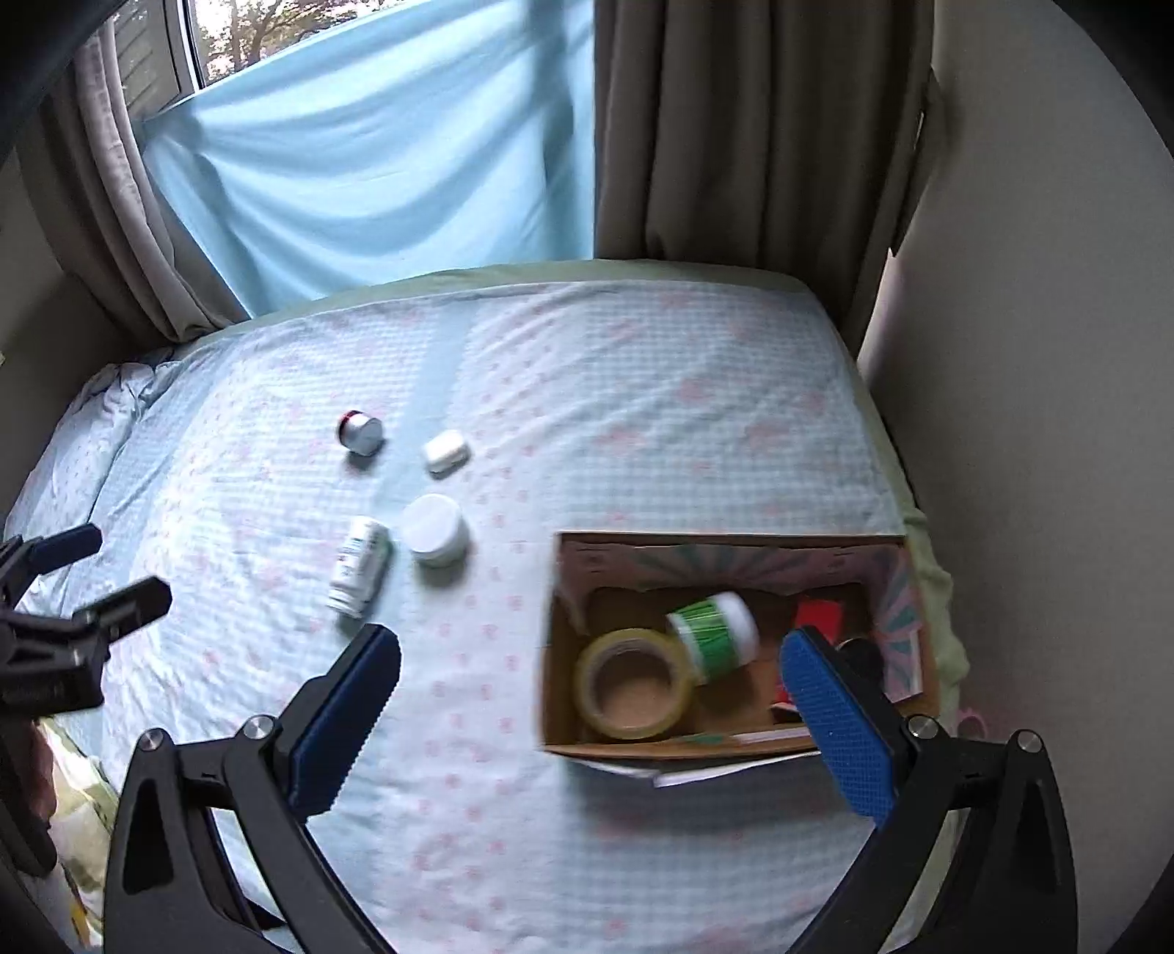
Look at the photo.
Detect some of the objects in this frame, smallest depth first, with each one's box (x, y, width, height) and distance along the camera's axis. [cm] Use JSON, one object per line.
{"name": "red box", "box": [772, 597, 72, 116], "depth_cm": 35.2}
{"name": "tan tape roll", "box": [574, 628, 119, 113], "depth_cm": 39.2}
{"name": "cardboard box", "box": [540, 532, 398, 248], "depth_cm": 41.4}
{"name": "white pill bottle", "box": [327, 517, 63, 102], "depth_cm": 42.5}
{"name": "round white container", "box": [399, 494, 71, 73], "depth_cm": 43.9}
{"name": "light blue cloth", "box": [9, 261, 912, 693], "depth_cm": 55.2}

